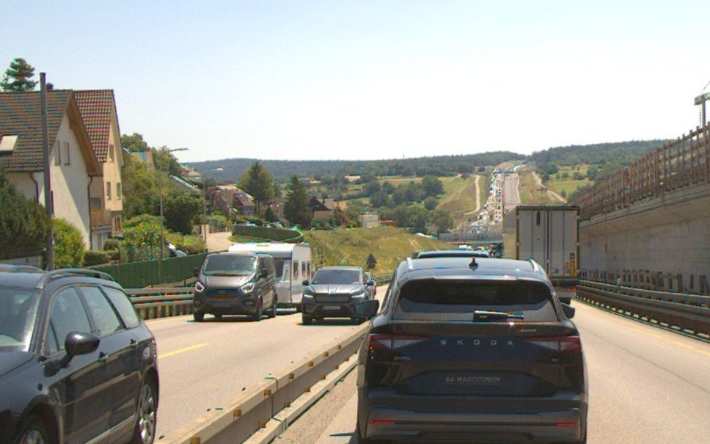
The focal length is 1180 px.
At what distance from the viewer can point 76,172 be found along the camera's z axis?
2929 inches

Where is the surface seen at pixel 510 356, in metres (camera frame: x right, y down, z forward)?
(1.11, 0.91, 8.35)

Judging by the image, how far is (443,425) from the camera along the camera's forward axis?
8.28 m

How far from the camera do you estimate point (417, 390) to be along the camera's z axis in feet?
27.5

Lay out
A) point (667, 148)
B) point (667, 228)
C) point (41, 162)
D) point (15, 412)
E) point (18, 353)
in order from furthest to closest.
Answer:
point (41, 162), point (667, 228), point (667, 148), point (18, 353), point (15, 412)

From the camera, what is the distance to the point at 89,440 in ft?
27.2

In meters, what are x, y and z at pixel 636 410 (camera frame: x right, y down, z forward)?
(3.10, 1.98, 12.80)

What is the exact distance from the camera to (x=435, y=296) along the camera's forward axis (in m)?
8.63

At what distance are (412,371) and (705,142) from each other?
32.2 m

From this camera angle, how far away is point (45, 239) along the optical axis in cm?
5423

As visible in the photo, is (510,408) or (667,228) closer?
(510,408)

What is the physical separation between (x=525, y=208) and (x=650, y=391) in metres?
33.0

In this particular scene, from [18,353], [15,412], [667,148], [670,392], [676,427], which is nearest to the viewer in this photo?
[15,412]

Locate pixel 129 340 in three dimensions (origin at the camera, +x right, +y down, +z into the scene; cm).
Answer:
(-166, 84, 894)

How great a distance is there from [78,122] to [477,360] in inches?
2664

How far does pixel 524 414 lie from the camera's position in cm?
820

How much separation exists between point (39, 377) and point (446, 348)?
2.73 meters

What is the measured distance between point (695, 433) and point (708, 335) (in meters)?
16.9

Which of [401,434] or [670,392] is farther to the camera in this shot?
[670,392]

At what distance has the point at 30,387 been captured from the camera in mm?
7562

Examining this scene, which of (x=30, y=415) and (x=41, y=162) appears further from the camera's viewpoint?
(x=41, y=162)

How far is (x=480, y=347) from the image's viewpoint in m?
8.30

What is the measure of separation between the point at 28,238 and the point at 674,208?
89.4ft
